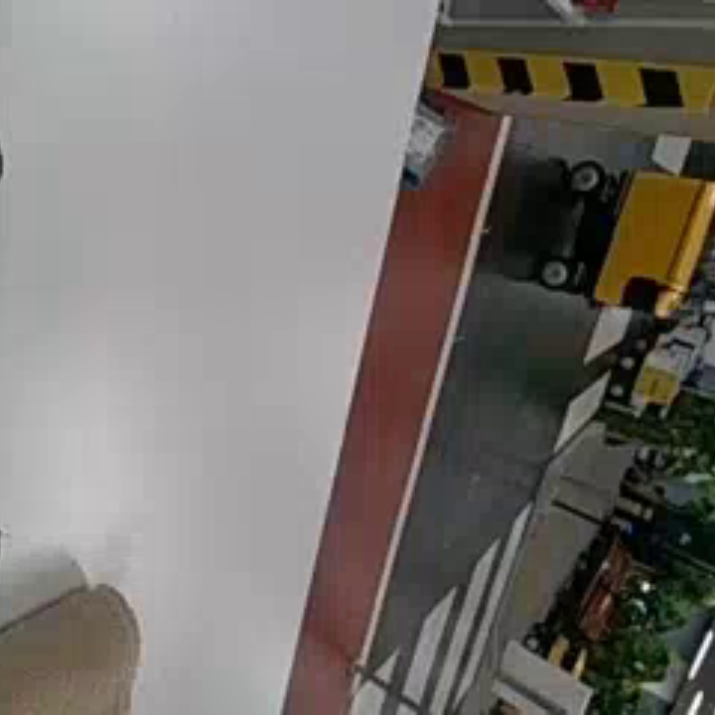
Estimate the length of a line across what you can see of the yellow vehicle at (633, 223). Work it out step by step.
Real span ~ 70.3 cm
Edges: (611, 302), (647, 173)
Span in pixels = sqrt((647 - 611)**2 + (302 - 173)**2) = 134 px
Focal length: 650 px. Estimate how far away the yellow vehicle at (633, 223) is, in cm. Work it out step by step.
Depth = focal length * real span / span in pixels = 650 * 70.3 / 134 = 341.0 cm
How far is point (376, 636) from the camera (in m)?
3.618
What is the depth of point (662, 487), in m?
8.730
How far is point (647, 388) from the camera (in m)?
7.523
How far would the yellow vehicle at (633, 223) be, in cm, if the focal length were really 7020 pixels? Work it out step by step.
Depth = focal length * real span / span in pixels = 7020 * 70.3 / 134 = 3682.9 cm
